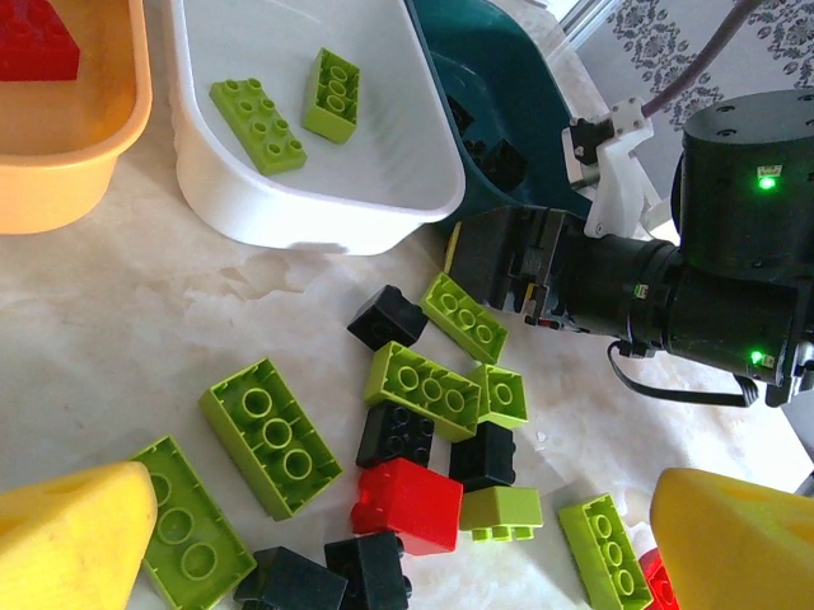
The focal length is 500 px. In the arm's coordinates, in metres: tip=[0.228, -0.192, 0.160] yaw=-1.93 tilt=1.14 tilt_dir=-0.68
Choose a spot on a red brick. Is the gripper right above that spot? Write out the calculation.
Red brick: pixel (407, 505)
Going straight down, the gripper lands at: (199, 562)
Error right in the picture ≈ 0.080 m
Error up in the picture ≈ 0.028 m
Picture right, in the arm's axes = (cos(yaw), sin(yaw)) = (cos(-1.93), sin(-1.93)) = (-0.352, -0.936)
Picture up, in the arm's axes = (-sin(yaw), cos(yaw)) = (0.936, -0.352)
Move = error right * picture right + error up * picture up = 0.080 * (-0.352, -0.936) + 0.028 * (0.936, -0.352) = (-0.002, -0.085) m
Target = tip + move = (0.228, -0.192) + (-0.002, -0.085) = (0.226, -0.277) m
Distance to move = sqrt((-0.002)^2 + (-0.085)^2) = 0.085 m
Lined up (within 0.02 m)? 0.085 >= 0.02, so no
